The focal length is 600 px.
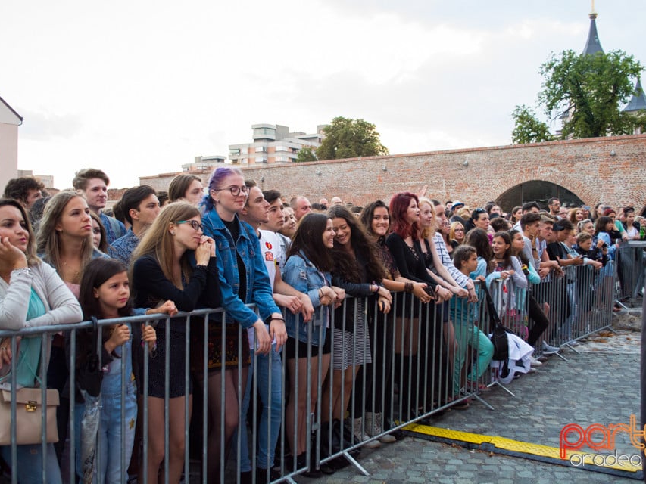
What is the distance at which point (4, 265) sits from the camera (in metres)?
3.03

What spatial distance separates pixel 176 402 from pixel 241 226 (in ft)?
4.11

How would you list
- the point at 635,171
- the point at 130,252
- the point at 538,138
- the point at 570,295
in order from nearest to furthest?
the point at 130,252, the point at 570,295, the point at 635,171, the point at 538,138

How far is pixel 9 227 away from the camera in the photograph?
312 cm

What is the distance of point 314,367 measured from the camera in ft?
14.8

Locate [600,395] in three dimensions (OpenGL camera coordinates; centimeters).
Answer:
(298, -164, -638)

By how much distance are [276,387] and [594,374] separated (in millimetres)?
4833

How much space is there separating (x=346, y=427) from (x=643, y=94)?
6887cm

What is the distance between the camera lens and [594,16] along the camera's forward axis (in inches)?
2421

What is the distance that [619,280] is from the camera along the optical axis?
12520mm

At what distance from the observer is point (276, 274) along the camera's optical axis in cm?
466

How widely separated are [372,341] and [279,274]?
3.40 ft

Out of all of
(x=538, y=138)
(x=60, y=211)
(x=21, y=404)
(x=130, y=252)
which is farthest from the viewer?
(x=538, y=138)

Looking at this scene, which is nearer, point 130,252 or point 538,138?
point 130,252

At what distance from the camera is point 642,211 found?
85.8 ft

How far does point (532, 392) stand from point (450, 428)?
164 cm

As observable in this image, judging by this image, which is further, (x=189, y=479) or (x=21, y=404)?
(x=189, y=479)

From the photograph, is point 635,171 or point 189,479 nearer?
point 189,479

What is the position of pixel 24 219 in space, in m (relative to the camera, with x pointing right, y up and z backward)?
(-1.62, 0.12, -3.23)

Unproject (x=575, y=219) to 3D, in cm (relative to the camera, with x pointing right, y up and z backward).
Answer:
(506, 45, -1195)

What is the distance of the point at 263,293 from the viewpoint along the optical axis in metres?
4.04

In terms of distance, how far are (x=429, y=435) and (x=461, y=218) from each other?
16.2 feet

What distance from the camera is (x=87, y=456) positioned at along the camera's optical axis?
3.15 m
